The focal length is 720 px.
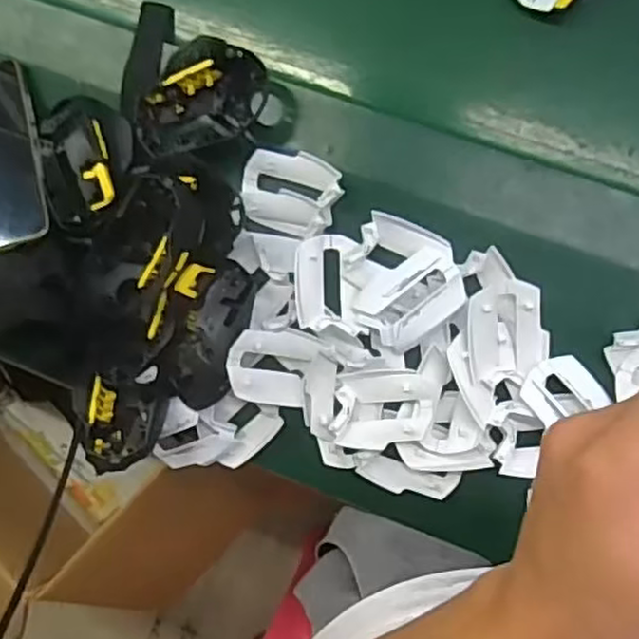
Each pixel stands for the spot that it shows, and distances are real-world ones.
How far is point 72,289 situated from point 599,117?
1.415 feet

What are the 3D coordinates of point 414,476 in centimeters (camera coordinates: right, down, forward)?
(7.6, 12.6, 55.2)

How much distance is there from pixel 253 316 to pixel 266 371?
49mm

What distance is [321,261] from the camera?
0.568m

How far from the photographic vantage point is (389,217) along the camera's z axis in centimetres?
55.6

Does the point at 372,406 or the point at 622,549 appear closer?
the point at 622,549

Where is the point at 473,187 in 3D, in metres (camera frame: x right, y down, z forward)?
(0.119, -0.098, 0.561)

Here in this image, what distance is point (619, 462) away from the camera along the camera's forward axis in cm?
21.8

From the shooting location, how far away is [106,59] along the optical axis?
0.623 m

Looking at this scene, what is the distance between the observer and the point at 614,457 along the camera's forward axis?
219 millimetres

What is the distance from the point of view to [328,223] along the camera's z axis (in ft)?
1.851

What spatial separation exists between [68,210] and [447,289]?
0.996 feet

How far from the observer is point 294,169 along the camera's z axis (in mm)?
572

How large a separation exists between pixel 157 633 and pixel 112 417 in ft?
3.086

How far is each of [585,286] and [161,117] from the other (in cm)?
35.4

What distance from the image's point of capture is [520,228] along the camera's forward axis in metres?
0.543

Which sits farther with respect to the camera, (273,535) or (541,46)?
(273,535)

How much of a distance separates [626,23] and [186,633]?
125.2 cm

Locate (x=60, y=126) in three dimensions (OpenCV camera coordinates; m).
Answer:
(-0.203, -0.147, 0.600)

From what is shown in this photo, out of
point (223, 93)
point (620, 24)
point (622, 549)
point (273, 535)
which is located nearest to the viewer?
point (622, 549)

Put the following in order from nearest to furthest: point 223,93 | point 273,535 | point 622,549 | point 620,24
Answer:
point 622,549, point 620,24, point 223,93, point 273,535

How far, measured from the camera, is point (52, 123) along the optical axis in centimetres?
60.5

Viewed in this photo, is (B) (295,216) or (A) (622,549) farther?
(B) (295,216)
